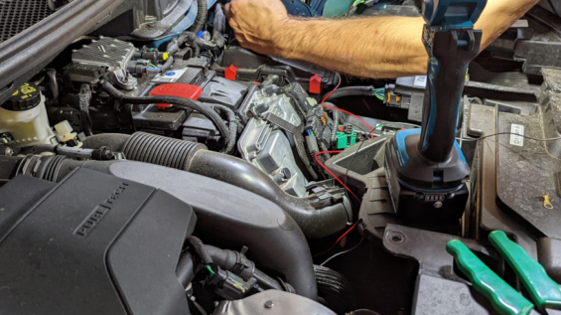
Looking at the red plastic component near (x=176, y=91) and the black rubber hose near (x=228, y=175), what sits nearer the lens is the black rubber hose.
Point (x=549, y=179) and the black electrical cable near (x=173, y=102) differ in depth, and the closer of them is point (x=549, y=179).
Point (x=447, y=290) has a depth from the camera of 54.3 centimeters.
Taking depth into account, the black rubber hose near (x=228, y=175) and the black electrical cable near (x=173, y=102) are 19.7 centimeters apart.
Between point (x=81, y=69) and point (x=317, y=42), the nearer to the camera turns out to be point (x=81, y=69).
Going straight from the red plastic component near (x=176, y=91) to point (x=447, y=290) covers 53.1 centimeters.
A straight line from point (x=317, y=42) to point (x=81, y=69) would be 47.7 centimeters long.
